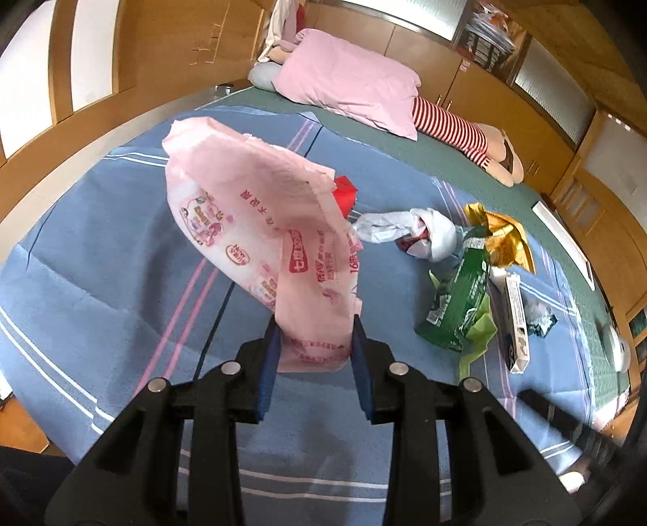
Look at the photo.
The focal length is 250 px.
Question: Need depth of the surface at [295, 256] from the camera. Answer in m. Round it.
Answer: Approximately 0.10 m.

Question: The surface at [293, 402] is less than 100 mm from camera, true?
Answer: No.

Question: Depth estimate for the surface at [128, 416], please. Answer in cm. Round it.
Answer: Approximately 5 cm.

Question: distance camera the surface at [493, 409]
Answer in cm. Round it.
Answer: Approximately 5 cm.

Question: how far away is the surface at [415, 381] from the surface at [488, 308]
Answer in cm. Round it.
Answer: Approximately 23 cm.

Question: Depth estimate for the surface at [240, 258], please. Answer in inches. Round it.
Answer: Approximately 4 in.

